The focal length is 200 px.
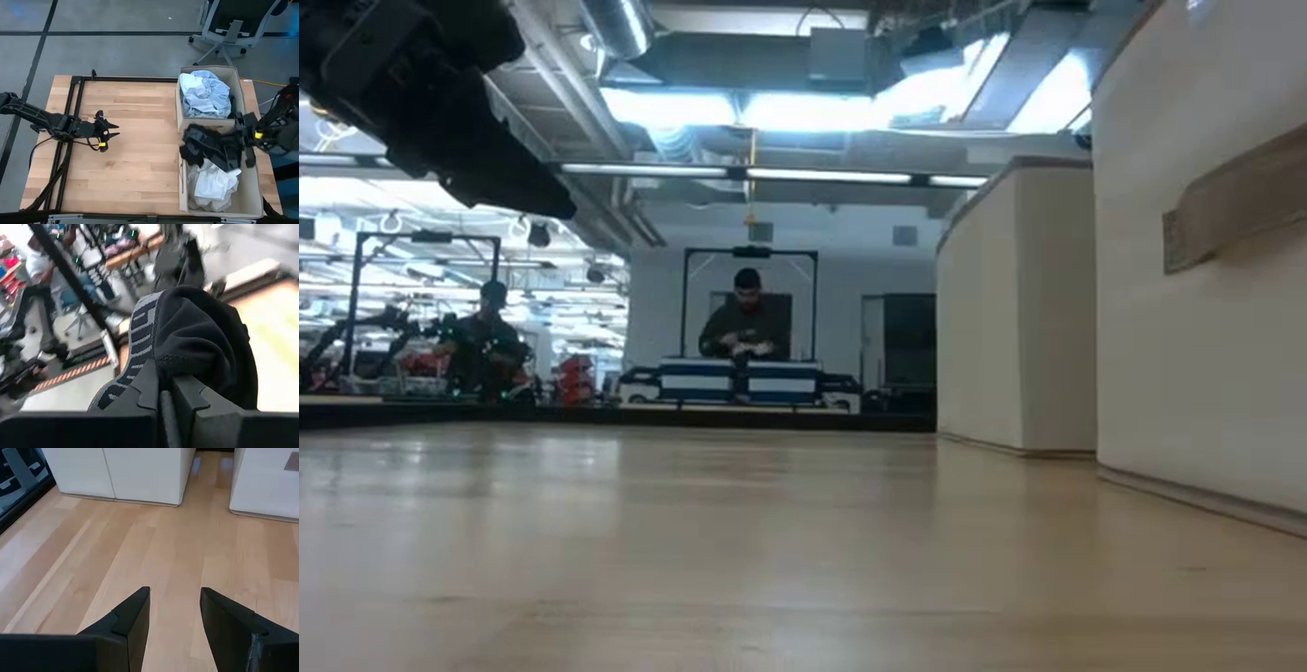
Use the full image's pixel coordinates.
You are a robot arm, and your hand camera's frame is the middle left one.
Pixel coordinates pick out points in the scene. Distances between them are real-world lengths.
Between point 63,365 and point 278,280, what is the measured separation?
0.974 metres

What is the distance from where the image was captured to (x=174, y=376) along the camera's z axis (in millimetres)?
85

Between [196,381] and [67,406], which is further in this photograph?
[67,406]

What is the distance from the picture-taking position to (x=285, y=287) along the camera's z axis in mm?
773

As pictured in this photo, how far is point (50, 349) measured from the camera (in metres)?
0.843

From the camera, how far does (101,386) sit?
74.9 cm

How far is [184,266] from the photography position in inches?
20.19

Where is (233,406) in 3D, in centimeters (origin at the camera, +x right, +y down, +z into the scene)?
(2.5, 2.1, 6.2)

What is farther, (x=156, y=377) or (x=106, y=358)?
(x=106, y=358)

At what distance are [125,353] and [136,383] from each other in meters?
0.767

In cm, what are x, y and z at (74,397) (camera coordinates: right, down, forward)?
(-28.4, 23.4, 75.6)

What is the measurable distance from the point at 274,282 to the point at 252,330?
0.926 ft

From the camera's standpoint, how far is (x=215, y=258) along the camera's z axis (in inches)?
125.43

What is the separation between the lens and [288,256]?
2474mm

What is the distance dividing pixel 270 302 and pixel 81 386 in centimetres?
77.7

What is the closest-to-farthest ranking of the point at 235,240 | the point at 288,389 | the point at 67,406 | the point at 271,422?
1. the point at 271,422
2. the point at 288,389
3. the point at 67,406
4. the point at 235,240

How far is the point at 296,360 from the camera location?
1.794 feet
